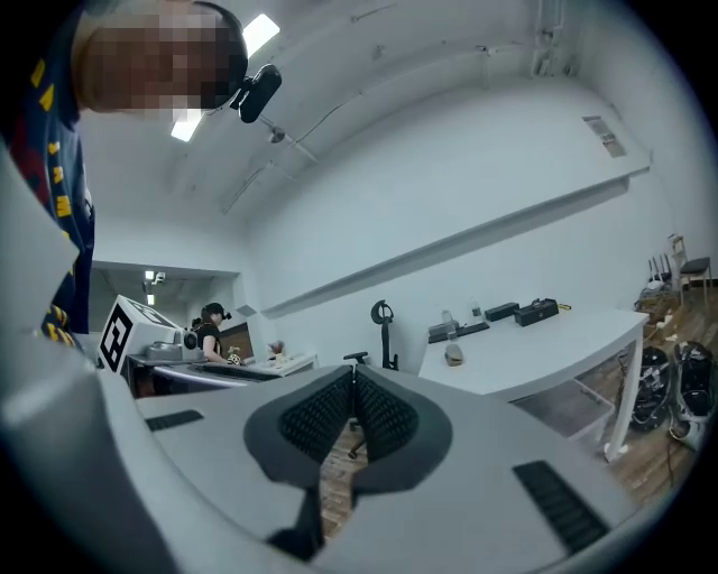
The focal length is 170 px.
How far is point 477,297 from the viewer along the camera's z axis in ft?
3.953

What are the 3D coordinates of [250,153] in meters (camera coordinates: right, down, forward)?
(-1.321, -1.606, 1.573)

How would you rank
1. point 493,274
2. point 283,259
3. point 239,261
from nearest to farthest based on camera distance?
1. point 493,274
2. point 283,259
3. point 239,261

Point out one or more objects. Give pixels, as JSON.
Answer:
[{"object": "tabletop", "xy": [551, 348]}, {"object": "glasses case", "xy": [453, 354]}]

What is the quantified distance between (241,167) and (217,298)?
273.9 cm

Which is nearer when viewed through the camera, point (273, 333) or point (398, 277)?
point (398, 277)

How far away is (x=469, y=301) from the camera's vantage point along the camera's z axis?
4.047 feet

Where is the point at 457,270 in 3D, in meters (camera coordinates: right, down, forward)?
(0.828, -0.100, 1.289)

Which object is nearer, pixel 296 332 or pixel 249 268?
pixel 296 332

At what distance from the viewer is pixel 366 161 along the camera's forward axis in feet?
5.116

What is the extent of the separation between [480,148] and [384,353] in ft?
6.141

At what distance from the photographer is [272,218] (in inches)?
88.10

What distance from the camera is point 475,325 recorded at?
1.071 m

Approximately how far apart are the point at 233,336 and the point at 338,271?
2.632m

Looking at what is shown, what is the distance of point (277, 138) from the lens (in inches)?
53.45

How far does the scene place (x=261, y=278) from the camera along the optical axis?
2301 millimetres

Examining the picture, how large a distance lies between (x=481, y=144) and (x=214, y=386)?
6.572 ft

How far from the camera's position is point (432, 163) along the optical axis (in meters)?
1.250
